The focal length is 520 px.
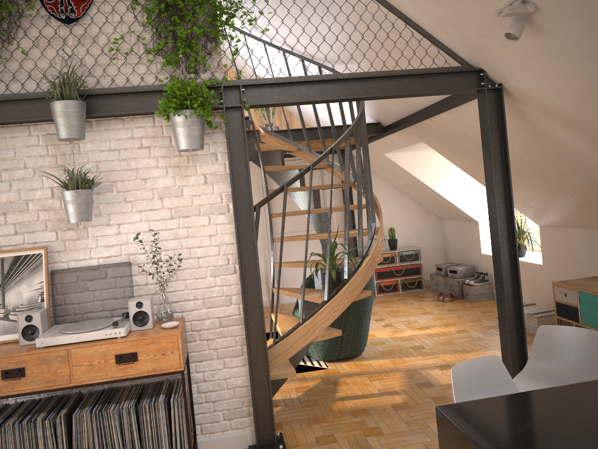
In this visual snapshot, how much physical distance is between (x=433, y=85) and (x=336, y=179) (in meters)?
4.81

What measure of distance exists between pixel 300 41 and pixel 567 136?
279 cm

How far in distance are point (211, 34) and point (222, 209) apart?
119cm

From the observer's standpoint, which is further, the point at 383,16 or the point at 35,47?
the point at 383,16

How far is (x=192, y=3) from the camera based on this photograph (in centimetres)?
348

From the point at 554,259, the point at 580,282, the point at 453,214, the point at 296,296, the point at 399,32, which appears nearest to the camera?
the point at 399,32

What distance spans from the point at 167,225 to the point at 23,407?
1415 millimetres

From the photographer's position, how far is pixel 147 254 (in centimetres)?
337

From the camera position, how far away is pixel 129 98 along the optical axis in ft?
11.4

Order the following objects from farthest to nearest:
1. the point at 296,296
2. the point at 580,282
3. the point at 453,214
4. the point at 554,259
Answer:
the point at 453,214
the point at 554,259
the point at 580,282
the point at 296,296

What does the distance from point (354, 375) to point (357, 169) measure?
6.36ft

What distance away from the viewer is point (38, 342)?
119 inches

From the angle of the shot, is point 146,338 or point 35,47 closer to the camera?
point 146,338

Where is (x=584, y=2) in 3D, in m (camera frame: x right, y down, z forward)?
(1.46, -1.02, 2.64)

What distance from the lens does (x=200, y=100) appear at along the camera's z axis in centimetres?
320

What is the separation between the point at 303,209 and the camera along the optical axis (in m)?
5.25

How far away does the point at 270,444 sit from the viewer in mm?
3573

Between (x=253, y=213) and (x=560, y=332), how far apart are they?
6.48 feet

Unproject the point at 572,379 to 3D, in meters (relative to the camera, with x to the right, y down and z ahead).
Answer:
(1.41, 0.91, 2.68)

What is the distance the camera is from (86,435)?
9.92ft

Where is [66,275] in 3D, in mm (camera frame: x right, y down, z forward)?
(-1535, 479, 3422)

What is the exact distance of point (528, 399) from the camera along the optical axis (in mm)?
1801
